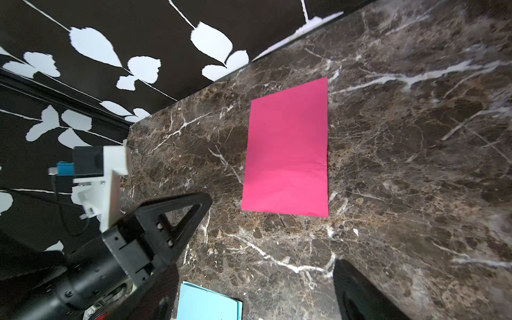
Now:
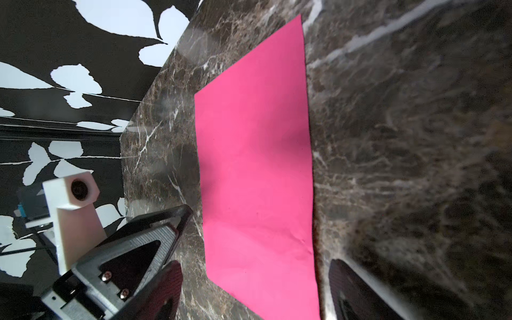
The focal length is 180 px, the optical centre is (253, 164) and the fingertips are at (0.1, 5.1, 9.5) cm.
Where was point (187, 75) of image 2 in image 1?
[248, 87]
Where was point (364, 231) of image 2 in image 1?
[350, 151]
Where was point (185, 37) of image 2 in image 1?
[250, 68]
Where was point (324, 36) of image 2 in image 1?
[338, 84]
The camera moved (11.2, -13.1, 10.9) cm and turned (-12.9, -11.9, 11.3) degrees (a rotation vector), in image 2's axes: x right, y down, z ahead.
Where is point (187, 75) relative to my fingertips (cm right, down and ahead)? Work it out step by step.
Match in image 1: (248, 87)
Lens distortion: small
With the camera's turn undone = (248, 87) rotated by (12.9, 11.9, -11.3) degrees = (266, 31)
Parallax in x = 266 − 187 = 79 px
Pixels from centre = 266 − 253 = 13 px
Depth = (focal length × move right − pixels from centre × move ahead) / parallax = (180 × 11.2 − 13 × 10.9) / 79 = (2016 − 141.7) / 79 = 1874.3 / 79 = 23.7 cm
Right of the camera ≈ -8.7 cm
Down from the camera ≈ -10.9 cm
From the fingertips = (right, down, depth) − fingertips = (-8.7, -10.9, 23.7) − (0.1, 5.1, 9.5) = (-8.8, -16.0, 14.2) cm
Between the fingers? no
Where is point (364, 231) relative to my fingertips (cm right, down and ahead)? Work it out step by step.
Match in image 1: (350, 151)
Lens distortion: small
With the camera's turn undone = (350, 151) rotated by (12.9, 11.9, -11.3) degrees = (403, 76)
Parallax in y = 76 − 231 = -155 px
Pixels from centre = 76 − 164 = -88 px
Depth = (focal length × move down − pixels from centre × move ahead) / parallax = (180 × (-13.1) − (-88) × 10.9) / (-155) = (-2358 − (-959.2)) / (-155) = -1398.8 / (-155) = 9.0 cm
Right of the camera ≈ 5.6 cm
Down from the camera ≈ 3.2 cm
From the fingertips = (right, down, depth) − fingertips = (5.6, 3.2, 9.0) − (0.1, 5.1, 9.5) = (5.5, -1.9, -0.5) cm
Between the fingers? no
